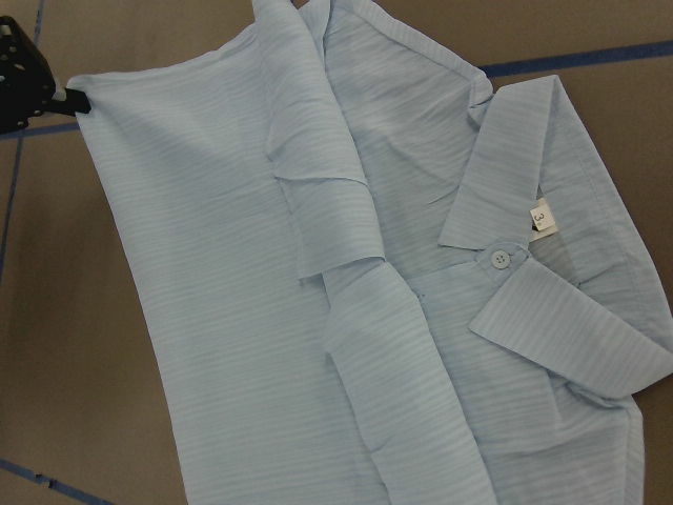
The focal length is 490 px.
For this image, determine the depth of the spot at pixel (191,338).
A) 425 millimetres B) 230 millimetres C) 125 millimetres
A
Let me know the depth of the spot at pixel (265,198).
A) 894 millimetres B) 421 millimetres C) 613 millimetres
B
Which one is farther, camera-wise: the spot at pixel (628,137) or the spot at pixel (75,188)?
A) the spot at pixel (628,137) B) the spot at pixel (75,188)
B
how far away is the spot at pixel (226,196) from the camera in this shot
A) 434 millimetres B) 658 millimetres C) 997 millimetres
A
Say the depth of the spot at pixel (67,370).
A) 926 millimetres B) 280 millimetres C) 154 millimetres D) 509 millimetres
D
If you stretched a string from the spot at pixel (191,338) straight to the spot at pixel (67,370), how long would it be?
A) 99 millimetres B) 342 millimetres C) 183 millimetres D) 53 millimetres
C
